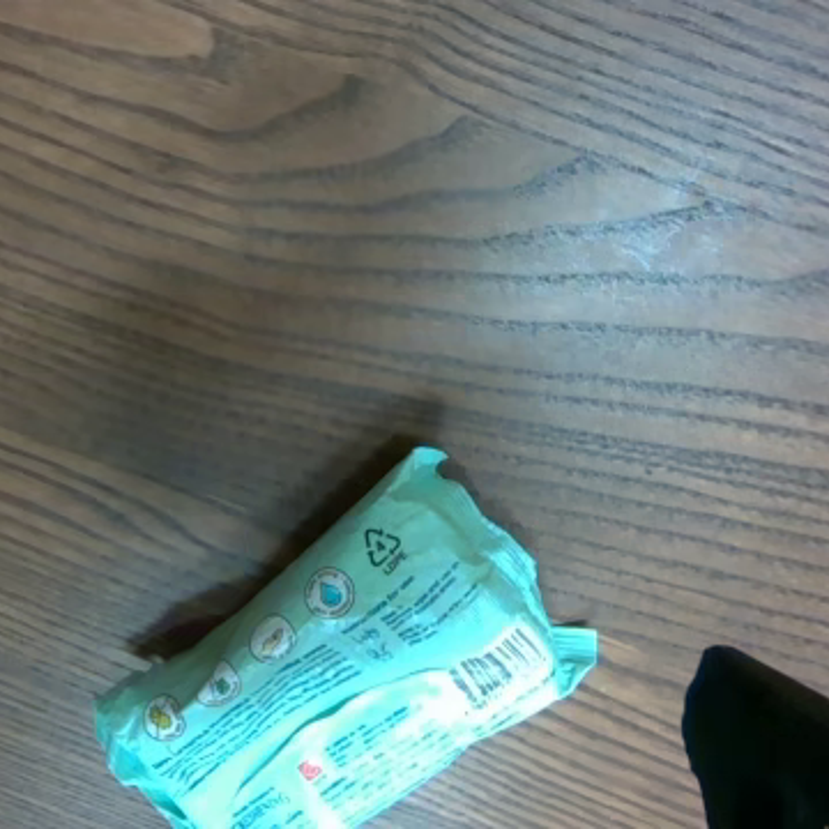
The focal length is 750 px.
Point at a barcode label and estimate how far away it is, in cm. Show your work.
Pixel: (505, 671)
Edge pixels: (465, 695), (540, 646)
Size in the image = √((540 − 465)² + (695 − 646)²) = 90 px
Actual size ≈ 2.4 cm
Depth = focal length × actual size ÷ size in the image = 750 × 2.4 ÷ 90 = 20.0 cm
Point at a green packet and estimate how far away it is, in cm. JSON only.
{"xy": [392, 652], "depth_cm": 19.3}
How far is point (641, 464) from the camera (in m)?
0.202
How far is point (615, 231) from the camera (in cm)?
19.1
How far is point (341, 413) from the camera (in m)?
0.208
